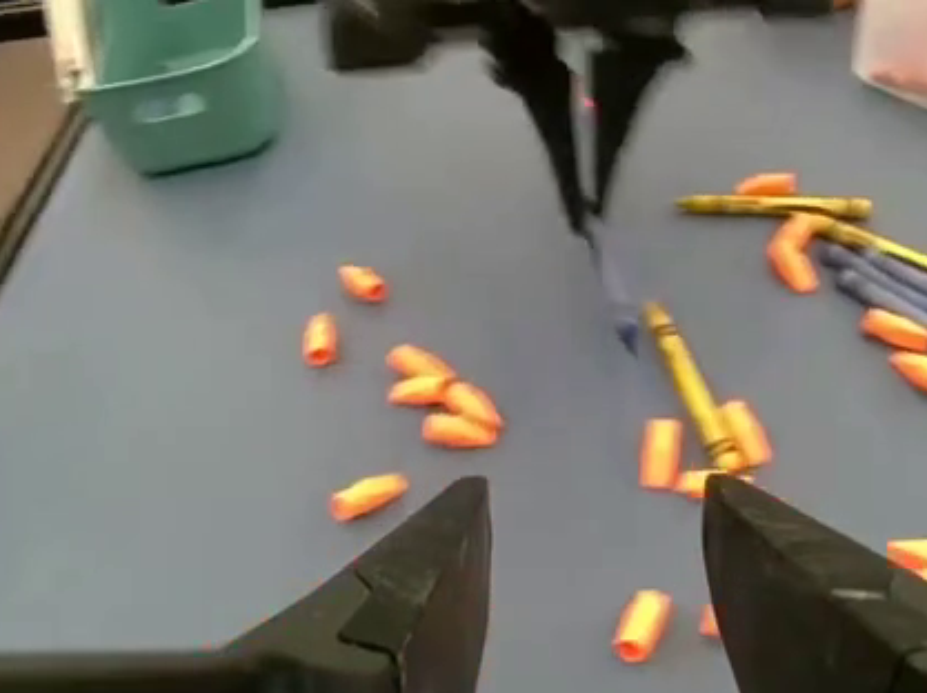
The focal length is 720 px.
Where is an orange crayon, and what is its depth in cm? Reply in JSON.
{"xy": [381, 489], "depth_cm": 26.6}
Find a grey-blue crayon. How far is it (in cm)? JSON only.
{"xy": [859, 287], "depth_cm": 31.1}
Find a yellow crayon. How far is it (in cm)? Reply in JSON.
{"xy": [688, 378], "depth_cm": 28.5}
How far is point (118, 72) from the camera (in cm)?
44.7
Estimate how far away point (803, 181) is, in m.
0.366
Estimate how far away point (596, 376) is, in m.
0.299
